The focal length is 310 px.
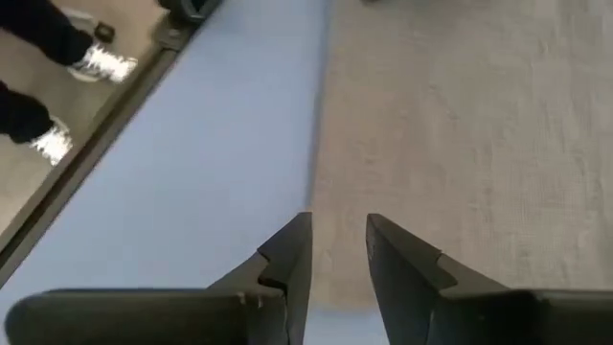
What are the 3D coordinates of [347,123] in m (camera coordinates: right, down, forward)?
(0.027, -0.034, 0.206)

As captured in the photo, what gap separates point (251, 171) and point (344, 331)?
107 millimetres

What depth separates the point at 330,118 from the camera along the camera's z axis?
207mm

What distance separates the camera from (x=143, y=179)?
190mm

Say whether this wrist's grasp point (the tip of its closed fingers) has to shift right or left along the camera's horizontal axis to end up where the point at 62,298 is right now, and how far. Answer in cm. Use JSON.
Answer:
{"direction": "left", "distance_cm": 3.8}

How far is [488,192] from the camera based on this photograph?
7.61 inches

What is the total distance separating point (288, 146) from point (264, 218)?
49mm

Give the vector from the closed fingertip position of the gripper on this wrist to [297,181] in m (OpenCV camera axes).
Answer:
(-0.017, -0.014, 0.084)

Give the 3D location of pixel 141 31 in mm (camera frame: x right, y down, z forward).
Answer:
(-118, -101, 218)

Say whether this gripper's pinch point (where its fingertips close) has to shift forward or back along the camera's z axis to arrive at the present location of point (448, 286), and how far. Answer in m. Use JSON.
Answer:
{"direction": "back", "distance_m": 0.050}

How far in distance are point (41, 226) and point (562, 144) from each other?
0.328 m

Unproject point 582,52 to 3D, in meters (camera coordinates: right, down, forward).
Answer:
(0.198, -0.087, 0.220)

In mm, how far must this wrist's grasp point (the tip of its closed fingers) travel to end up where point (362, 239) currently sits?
81

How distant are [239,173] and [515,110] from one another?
0.189 meters

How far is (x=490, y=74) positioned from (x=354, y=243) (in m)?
0.153

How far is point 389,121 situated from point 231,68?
114 mm

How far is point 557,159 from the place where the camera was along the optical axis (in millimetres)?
198

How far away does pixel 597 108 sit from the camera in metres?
0.208

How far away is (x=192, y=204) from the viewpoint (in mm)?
187

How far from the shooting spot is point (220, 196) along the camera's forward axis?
189 mm

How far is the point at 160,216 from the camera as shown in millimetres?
184

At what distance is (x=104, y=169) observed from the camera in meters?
0.190
